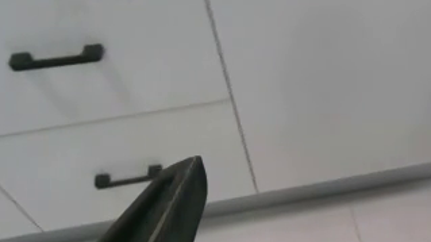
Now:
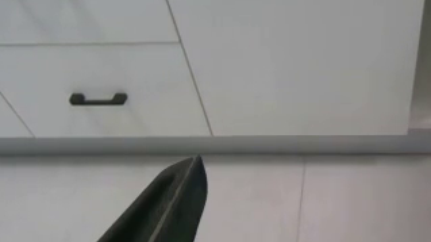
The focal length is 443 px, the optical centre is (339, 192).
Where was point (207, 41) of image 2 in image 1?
[262, 94]
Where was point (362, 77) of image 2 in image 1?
[424, 107]
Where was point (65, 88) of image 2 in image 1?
[88, 171]
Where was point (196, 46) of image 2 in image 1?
[249, 102]
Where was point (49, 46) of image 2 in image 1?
[71, 127]
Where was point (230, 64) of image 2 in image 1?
[285, 115]
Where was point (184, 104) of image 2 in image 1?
[228, 165]
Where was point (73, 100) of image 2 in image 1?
[98, 183]
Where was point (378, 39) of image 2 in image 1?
out of view
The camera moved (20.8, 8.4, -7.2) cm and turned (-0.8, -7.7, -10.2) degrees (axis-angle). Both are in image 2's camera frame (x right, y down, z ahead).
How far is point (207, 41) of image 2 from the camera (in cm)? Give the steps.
Match in image 1: (262, 94)
Lens distortion: small
Without the rotation = (262, 94) rotated by (0.8, 7.7, 10.2) degrees = (341, 82)
Disparity in x = 341 − 207 = 134 px
Pixels from centre = 341 − 339 = 2 px
Depth = (focal length × move right − pixels from centre × move ahead) / disparity = (443 × 20.8 − 2 × (-7.2)) / 134 = (9214.4 − (-14.4)) / 134 = 9228.8 / 134 = 68.9 cm
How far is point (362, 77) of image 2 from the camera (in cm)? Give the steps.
Match in image 1: (424, 107)
Lens distortion: small
Without the rotation = (424, 107) rotated by (0.8, 7.7, 10.2) degrees = (503, 120)
Disparity in x = 503 − 362 = 141 px
Pixels from centre = 503 − 339 = 164 px
Depth = (focal length × move right − pixels from centre × move ahead) / disparity = (443 × 20.8 − 164 × (-7.2)) / 141 = (9214.4 − (-1180.8)) / 141 = 10395.2 / 141 = 73.7 cm
